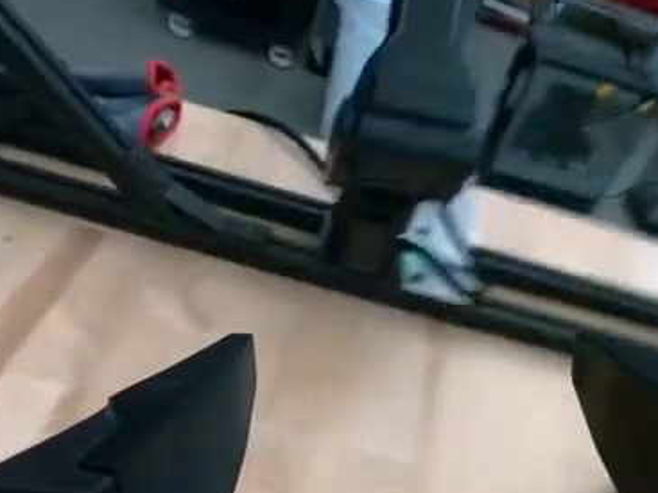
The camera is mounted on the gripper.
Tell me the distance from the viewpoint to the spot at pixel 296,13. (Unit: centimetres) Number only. 240.7
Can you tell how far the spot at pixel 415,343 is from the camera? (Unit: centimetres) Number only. 40.3
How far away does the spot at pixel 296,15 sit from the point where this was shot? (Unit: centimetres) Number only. 241.1
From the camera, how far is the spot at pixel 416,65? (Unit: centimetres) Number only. 33.2
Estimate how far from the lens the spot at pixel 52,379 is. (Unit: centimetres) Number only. 32.8
